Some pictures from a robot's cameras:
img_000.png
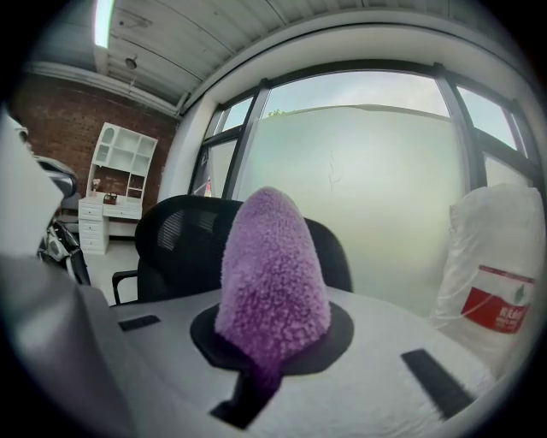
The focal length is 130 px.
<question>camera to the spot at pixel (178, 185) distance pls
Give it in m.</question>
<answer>Somewhere near 1.50 metres.</answer>
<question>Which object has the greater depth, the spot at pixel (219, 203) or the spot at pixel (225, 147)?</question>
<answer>The spot at pixel (225, 147).</answer>
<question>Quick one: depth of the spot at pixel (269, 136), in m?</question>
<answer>Estimated at 1.05 metres.</answer>
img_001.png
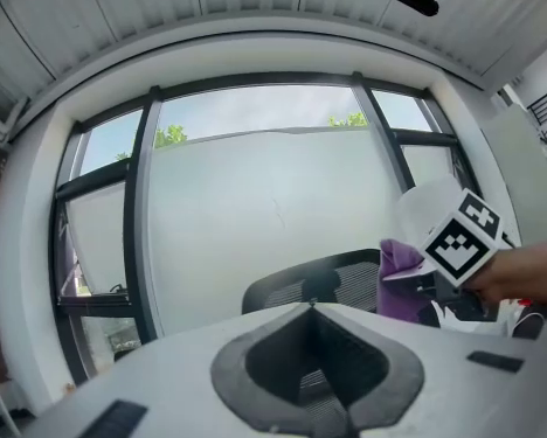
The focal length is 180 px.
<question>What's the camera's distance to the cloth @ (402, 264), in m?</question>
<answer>Depth: 0.22 metres.</answer>
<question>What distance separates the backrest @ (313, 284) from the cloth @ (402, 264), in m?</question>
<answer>Straight line: 0.16 metres.</answer>
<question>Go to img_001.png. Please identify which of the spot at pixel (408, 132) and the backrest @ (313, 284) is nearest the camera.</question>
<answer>The closer one is the backrest @ (313, 284).</answer>
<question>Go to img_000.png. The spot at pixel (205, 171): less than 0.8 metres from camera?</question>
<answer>no</answer>
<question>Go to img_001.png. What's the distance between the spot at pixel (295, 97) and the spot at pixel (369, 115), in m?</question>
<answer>Roughly 0.62 metres.</answer>
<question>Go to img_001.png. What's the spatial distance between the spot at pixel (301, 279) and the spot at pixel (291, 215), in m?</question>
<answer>Close to 0.72 metres.</answer>
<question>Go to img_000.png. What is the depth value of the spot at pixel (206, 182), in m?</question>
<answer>1.79 metres from the camera.</answer>
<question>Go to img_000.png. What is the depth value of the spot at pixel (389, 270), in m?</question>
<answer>0.54 metres or so.</answer>
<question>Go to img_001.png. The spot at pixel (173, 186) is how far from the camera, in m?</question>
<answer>Its depth is about 1.06 metres.</answer>
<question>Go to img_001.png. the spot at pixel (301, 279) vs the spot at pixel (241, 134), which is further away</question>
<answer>The farther one is the spot at pixel (241, 134).</answer>
